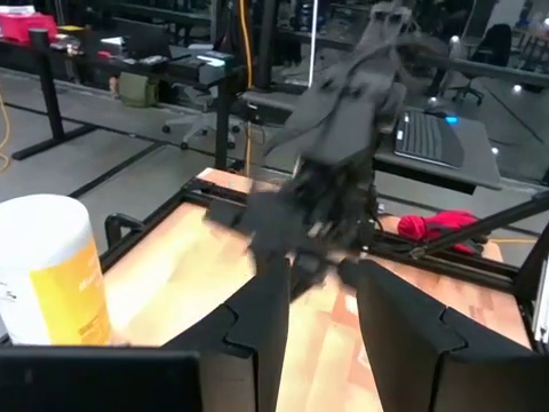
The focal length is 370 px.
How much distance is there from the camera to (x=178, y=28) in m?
3.565

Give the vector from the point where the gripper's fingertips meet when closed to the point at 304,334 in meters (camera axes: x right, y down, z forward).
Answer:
(0.033, 0.179, 0.460)

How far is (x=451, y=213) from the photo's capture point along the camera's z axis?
0.834 m

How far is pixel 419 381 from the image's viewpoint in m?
0.064

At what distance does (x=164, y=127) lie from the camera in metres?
3.381

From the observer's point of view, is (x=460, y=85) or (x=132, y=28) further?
(x=460, y=85)

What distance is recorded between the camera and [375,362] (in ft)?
0.286

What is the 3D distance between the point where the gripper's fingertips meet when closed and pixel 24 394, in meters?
0.082

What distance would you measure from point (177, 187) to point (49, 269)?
89.16 inches

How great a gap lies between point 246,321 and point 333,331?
0.553 meters

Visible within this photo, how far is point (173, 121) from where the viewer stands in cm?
344.6

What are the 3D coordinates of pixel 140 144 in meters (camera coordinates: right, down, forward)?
(-1.119, -0.510, 3.129)

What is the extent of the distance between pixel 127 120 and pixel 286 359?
3.448m

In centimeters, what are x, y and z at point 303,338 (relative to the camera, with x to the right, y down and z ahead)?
(4.5, 20.3, 56.5)

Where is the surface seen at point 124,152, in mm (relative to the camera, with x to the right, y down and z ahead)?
(-1189, -421, 2970)

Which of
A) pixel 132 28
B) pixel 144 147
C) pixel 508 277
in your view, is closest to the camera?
pixel 508 277

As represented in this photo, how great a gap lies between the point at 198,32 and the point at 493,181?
3.274m

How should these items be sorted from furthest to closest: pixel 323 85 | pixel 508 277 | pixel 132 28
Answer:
pixel 132 28 → pixel 508 277 → pixel 323 85

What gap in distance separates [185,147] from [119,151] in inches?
20.21

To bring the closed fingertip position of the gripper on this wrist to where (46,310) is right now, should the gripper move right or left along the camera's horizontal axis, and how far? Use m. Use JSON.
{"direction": "left", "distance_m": 0.259}

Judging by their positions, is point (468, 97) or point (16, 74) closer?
point (468, 97)

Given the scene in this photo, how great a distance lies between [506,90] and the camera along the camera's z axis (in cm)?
318.7

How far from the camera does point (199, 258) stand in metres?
0.696

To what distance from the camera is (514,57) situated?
3.140 meters

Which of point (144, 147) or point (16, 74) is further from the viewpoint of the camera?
point (16, 74)

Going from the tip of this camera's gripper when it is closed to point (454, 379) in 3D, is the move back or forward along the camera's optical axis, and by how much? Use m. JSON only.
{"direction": "back", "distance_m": 0.056}

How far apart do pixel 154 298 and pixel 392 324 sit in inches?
22.90
